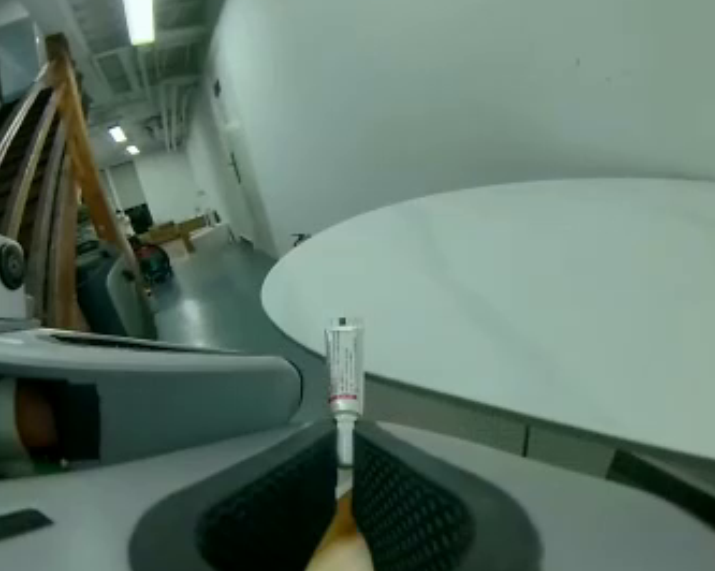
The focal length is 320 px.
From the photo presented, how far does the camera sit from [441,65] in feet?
2.299

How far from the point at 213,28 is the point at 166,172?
2382 millimetres

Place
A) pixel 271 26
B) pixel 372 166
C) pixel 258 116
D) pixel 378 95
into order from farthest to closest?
pixel 258 116 → pixel 271 26 → pixel 372 166 → pixel 378 95

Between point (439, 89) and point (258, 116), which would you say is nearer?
point (439, 89)

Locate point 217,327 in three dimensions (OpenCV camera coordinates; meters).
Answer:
(-1.009, 0.309, 2.245)

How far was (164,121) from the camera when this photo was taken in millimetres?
3910

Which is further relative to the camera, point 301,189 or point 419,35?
point 301,189

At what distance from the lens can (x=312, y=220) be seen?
1.896 m

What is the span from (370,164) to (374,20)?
0.492 metres

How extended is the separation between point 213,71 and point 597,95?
11.682 ft

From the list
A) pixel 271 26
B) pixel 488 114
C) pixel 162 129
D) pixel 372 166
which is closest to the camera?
pixel 488 114

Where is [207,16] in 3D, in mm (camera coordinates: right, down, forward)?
(-1466, -2602, 2409)

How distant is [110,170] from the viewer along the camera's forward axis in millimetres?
3713

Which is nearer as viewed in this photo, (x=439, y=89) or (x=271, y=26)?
(x=439, y=89)

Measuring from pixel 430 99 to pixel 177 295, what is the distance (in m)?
3.020

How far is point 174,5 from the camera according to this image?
7.428 ft

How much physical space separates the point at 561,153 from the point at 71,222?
2.649m

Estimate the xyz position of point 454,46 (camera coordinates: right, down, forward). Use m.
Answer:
(0.230, -0.564, 0.642)

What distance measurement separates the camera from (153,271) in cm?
355.6

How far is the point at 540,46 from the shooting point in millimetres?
483

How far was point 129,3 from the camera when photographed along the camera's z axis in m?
1.564

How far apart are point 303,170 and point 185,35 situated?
105.17 inches

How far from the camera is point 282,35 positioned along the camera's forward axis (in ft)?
4.350
